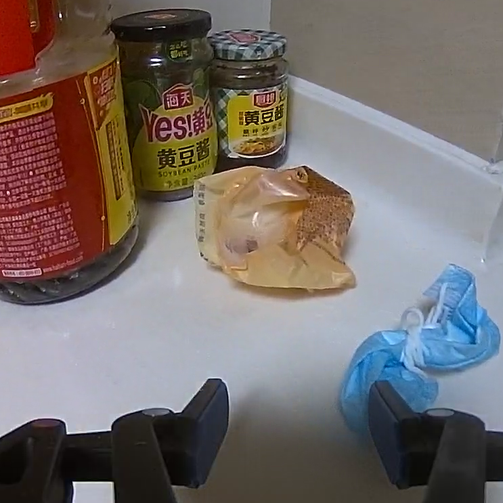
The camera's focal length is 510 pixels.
Sweeping the yellow plastic wrapper seen at x=274, y=228 farther from the blue face mask seen at x=447, y=332: fingers go on which side of the yellow plastic wrapper seen at x=274, y=228, left or right, in the camera view? Right
If we keep only the pixel columns to the left of the yellow plastic wrapper seen at x=274, y=228's center, is the blue face mask seen at x=447, y=332's center kept? No
